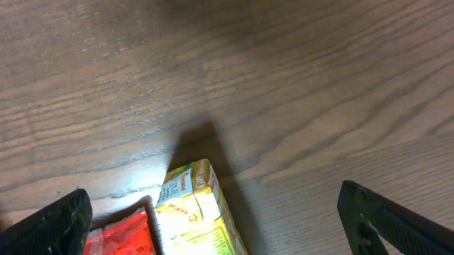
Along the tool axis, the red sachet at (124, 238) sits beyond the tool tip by 6cm.
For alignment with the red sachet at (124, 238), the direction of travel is left.
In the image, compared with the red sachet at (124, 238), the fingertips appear higher.
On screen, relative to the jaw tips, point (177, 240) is lower.
